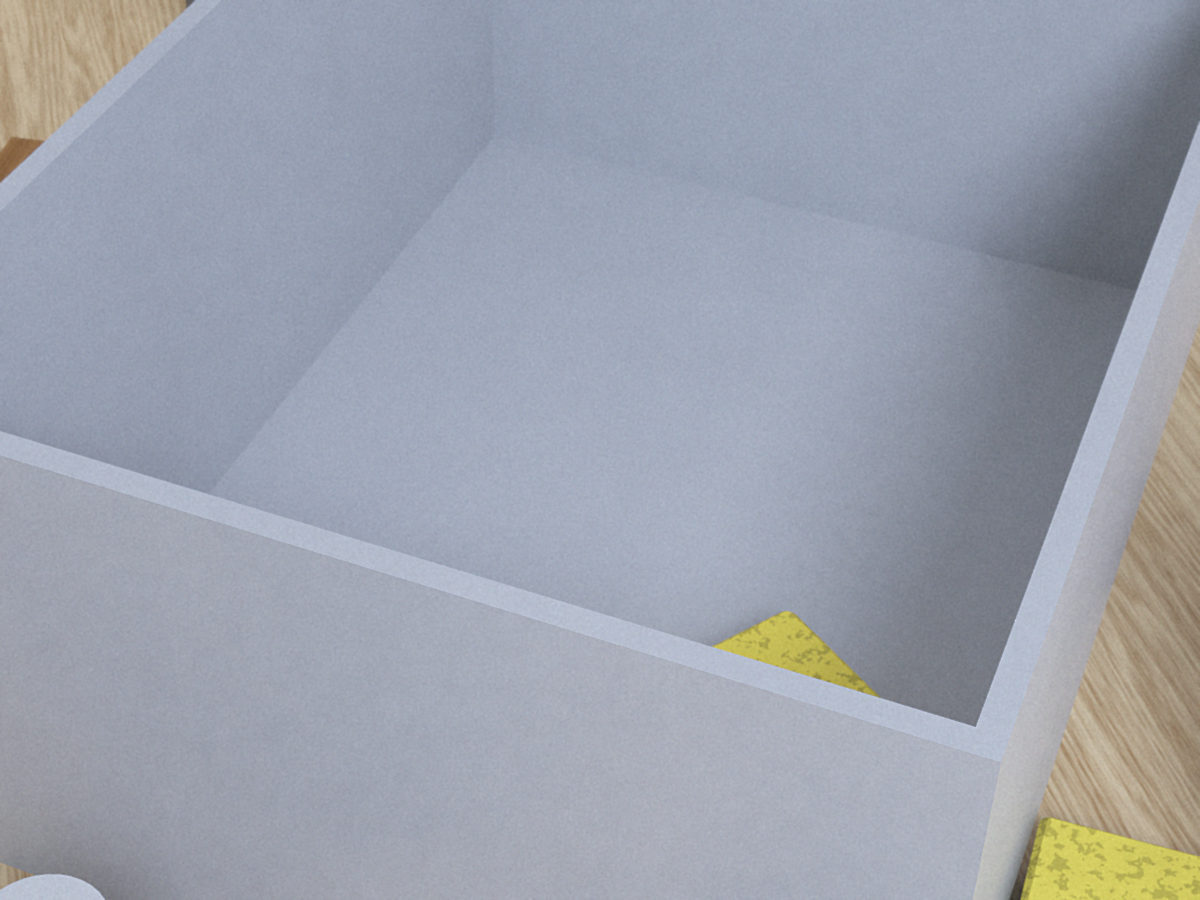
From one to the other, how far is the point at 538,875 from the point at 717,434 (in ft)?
0.878

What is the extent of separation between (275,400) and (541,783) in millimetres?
300

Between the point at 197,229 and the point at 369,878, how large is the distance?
0.228m

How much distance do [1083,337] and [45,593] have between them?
1.396 ft

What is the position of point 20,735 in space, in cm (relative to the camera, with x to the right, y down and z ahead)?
(-15.4, 7.6, 58.5)

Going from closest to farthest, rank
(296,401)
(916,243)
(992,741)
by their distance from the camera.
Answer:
(992,741) < (296,401) < (916,243)

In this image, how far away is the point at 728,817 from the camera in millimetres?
491

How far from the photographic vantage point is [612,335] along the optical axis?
81.2 cm

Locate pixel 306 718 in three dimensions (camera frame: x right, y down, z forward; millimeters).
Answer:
(-71, 65, 529)

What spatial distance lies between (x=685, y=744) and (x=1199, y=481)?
342mm

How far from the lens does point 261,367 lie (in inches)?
29.84

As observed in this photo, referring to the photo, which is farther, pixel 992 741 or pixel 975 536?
pixel 975 536

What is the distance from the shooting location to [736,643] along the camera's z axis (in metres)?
0.658

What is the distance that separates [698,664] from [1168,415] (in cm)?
37.5

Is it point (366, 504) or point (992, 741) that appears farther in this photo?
point (366, 504)

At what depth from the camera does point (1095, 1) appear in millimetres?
767

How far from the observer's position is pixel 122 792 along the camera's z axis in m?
0.583

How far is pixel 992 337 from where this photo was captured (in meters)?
0.814

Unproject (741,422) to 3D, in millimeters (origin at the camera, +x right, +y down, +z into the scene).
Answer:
(50, -10, 776)

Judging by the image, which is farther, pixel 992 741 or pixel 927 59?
pixel 927 59

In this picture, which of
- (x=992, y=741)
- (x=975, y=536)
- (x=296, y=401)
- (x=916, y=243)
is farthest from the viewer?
(x=916, y=243)

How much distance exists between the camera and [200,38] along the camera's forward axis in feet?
2.159

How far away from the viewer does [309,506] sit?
29.19 inches
